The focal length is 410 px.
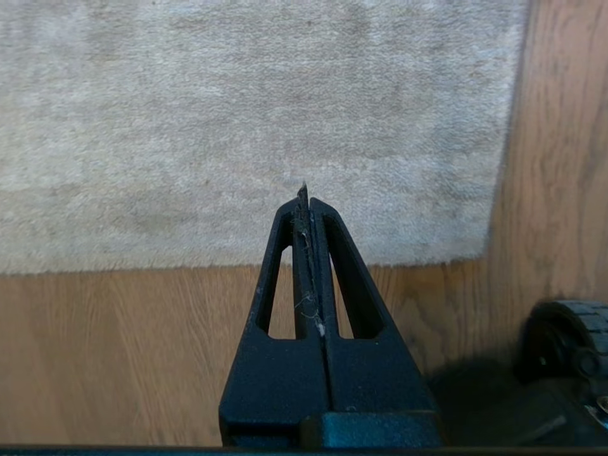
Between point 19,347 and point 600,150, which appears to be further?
point 19,347

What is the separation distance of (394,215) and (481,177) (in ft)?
0.347

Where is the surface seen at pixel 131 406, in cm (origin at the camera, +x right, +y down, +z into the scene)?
(-26.7, 27.7, 61.2)

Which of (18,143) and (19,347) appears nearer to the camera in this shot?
(18,143)

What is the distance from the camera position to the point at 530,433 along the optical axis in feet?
1.165

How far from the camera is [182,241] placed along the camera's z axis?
511mm

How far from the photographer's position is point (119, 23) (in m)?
0.423

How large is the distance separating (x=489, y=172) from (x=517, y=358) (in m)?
0.280

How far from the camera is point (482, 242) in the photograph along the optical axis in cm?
51.8

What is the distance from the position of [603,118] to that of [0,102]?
2.237 ft

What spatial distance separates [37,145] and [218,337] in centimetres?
33.7

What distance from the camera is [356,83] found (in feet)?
1.486

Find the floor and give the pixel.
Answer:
[54, 354]

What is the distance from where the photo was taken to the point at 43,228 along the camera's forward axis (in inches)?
19.84

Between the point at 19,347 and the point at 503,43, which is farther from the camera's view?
the point at 19,347

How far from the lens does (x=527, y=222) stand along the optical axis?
0.525 m

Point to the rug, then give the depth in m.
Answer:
[151,126], 0.462 m

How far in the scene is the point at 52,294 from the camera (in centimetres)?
54.6

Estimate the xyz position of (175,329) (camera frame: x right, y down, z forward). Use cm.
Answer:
(-18.1, 14.2, 56.5)
